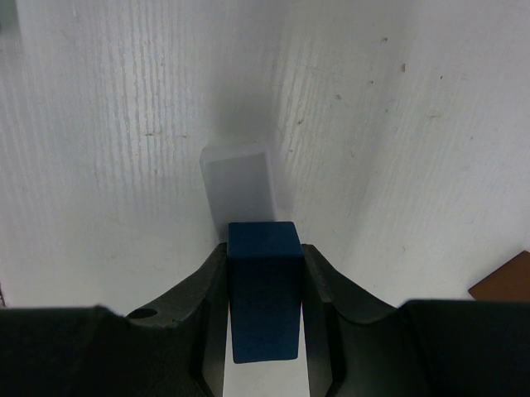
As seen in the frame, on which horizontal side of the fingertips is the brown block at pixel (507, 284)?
right
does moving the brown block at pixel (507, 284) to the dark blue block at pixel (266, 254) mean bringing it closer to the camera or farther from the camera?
closer
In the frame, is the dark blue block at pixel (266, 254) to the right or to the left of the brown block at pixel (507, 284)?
left
